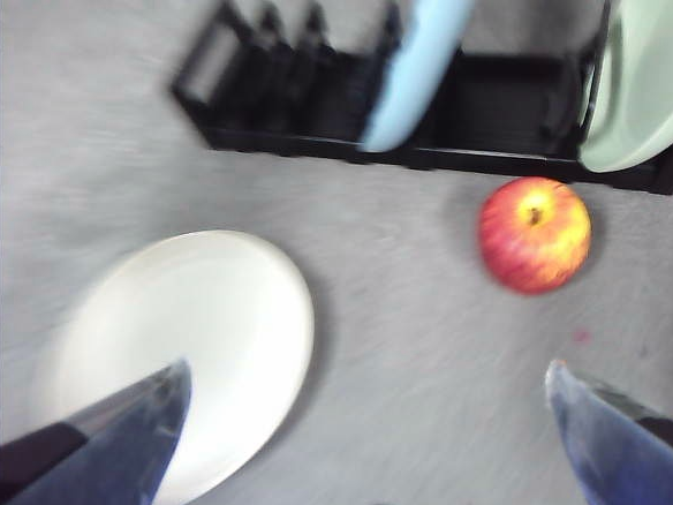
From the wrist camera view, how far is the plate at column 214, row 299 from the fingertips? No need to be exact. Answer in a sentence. Measured at the fingertips, my distance to the plate at column 214, row 299 is 31 cm.
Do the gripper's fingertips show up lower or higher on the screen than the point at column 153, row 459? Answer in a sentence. In the frame, the gripper's fingertips appear higher than the point at column 153, row 459.
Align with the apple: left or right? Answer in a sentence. For alignment with the apple, the direction of travel is right.
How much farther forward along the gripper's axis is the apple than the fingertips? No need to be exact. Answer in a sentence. The forward distance from the fingertips along the tool axis to the apple is 19 cm.
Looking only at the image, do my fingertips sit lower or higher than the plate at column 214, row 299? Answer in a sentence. The fingertips are lower in the image.
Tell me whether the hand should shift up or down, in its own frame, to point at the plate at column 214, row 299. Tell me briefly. It's down.
